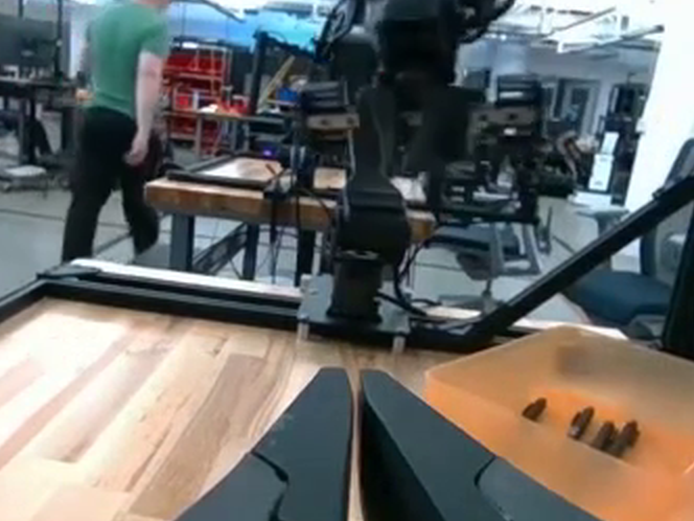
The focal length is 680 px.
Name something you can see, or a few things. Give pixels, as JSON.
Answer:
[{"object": "person", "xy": [120, 93]}]

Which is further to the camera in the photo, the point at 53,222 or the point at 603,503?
the point at 53,222

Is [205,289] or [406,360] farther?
[205,289]

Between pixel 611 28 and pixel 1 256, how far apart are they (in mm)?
3924

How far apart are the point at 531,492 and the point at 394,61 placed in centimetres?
50.5

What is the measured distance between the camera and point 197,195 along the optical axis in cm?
163.1

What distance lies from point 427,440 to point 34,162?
559.1 cm

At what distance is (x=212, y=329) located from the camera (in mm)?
718

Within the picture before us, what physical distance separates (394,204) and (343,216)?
5.3 cm

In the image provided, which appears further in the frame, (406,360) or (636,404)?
(406,360)

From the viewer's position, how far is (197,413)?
0.532m

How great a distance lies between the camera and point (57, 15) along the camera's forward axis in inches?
191.55

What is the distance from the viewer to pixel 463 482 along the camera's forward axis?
6.8cm

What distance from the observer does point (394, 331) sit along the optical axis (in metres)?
0.723

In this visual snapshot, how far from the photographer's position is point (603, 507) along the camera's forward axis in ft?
1.449

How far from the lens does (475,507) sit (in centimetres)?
6.3

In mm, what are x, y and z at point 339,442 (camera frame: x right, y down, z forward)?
(-1, 21, 77)

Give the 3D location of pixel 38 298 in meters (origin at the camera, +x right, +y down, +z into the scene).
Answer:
(-0.346, 0.042, 0.734)
